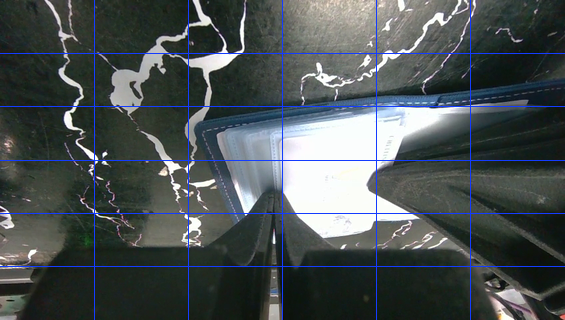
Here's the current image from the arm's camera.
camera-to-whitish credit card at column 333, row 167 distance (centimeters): 14.0
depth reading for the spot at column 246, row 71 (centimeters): 10.4
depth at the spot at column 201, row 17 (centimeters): 8.7
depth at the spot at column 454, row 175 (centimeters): 11.6
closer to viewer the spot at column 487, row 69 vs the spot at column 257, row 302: spot at column 257, row 302
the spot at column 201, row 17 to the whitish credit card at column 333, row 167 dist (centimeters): 8.6
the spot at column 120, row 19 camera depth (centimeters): 8.5
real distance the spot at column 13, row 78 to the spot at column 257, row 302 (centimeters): 10.8
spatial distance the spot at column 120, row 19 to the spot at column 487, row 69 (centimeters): 13.4
